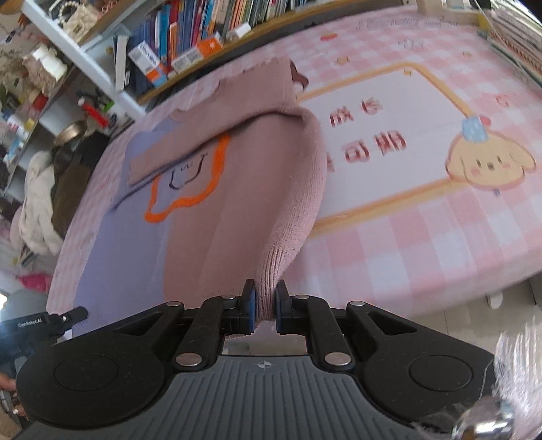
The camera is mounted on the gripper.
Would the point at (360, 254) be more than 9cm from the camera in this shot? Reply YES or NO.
YES
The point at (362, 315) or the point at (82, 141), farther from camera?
The point at (82, 141)
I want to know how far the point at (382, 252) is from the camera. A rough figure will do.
About 17cm
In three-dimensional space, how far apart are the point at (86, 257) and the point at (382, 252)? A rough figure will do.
About 48cm
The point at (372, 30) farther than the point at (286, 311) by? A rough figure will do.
About 24cm
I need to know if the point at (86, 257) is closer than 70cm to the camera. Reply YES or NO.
YES
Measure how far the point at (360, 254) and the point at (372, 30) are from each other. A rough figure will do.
About 44cm
